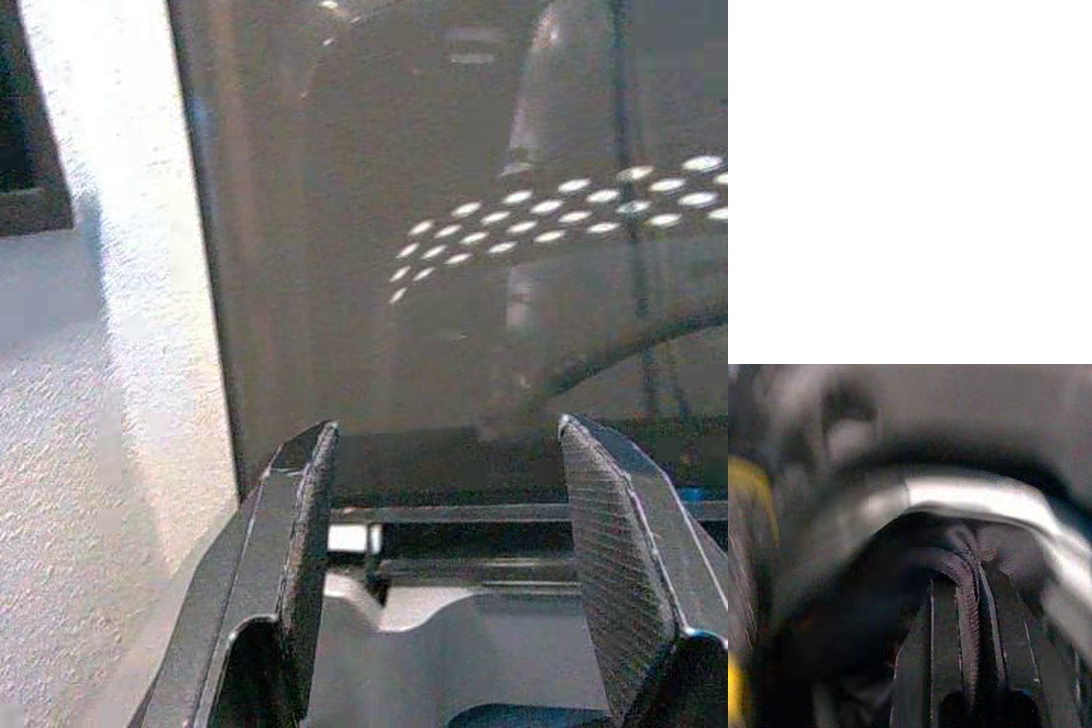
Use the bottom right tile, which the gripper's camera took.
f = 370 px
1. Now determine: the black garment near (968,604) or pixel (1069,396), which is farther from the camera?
Pixel (1069,396).
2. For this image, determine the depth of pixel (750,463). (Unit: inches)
Approx. 7.5 inches.
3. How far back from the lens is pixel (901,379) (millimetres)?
Approx. 256 millimetres.
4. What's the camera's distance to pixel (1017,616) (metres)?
Approx. 0.079 metres.
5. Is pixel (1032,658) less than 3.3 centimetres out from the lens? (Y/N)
N.
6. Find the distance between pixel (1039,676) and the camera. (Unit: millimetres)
Approx. 67 millimetres.
